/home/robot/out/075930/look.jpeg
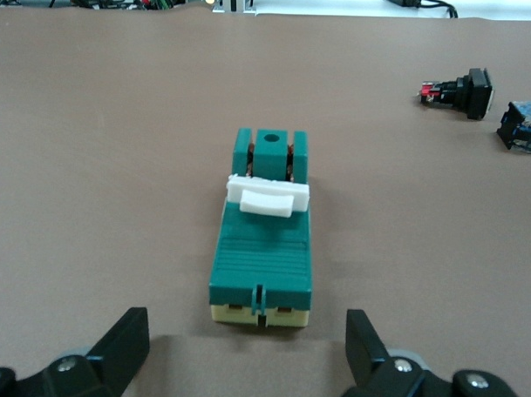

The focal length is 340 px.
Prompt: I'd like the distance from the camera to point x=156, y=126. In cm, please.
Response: Approximately 29.8 centimetres

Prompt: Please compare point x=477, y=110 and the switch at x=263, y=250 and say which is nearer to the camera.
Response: The switch at x=263, y=250

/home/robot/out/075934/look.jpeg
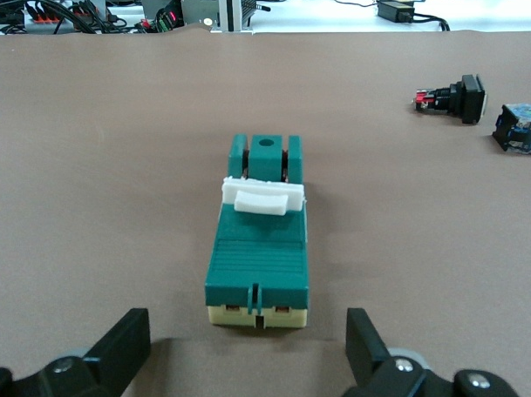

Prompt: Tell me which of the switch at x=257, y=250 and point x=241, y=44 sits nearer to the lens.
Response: The switch at x=257, y=250

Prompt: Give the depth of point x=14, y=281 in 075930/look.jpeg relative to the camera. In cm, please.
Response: Approximately 17.1 centimetres

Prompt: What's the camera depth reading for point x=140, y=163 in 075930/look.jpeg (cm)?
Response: Approximately 25.4 centimetres

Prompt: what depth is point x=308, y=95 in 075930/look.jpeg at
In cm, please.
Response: Approximately 35.5 centimetres

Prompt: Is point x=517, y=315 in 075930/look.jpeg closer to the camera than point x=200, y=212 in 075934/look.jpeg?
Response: Yes

